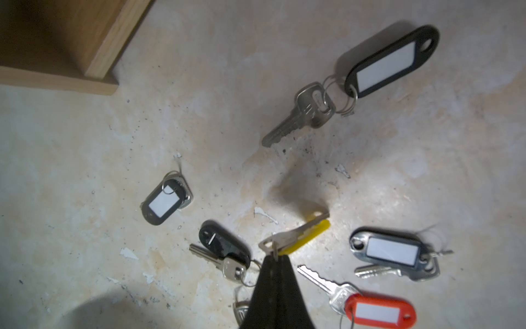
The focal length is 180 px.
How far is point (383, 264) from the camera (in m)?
0.129
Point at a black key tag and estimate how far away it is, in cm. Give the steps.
Position in the image: (408, 53)
Edge pixels: (384, 48), (401, 77)
Span in the image = √((401 − 384)² + (77 − 48)²) = 34 px
Physical span ≈ 1.9 cm
Distance from the camera = focal length × physical span / span in the image = 180 × 1.9 / 34 = 10.1 cm
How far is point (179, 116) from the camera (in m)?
0.140
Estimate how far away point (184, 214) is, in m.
0.156
